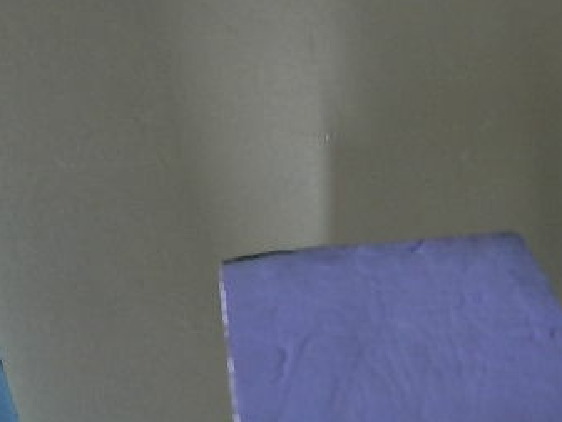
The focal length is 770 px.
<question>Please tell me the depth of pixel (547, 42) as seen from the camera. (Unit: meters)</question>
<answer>0.188 m.</answer>
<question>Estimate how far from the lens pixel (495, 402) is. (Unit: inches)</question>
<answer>4.9 in.</answer>
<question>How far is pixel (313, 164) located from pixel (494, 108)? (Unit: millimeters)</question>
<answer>50 mm.</answer>
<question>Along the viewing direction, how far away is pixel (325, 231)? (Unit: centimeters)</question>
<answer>21.5 cm.</answer>
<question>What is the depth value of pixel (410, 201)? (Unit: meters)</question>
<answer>0.208 m.</answer>
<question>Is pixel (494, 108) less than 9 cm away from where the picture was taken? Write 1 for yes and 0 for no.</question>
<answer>0</answer>
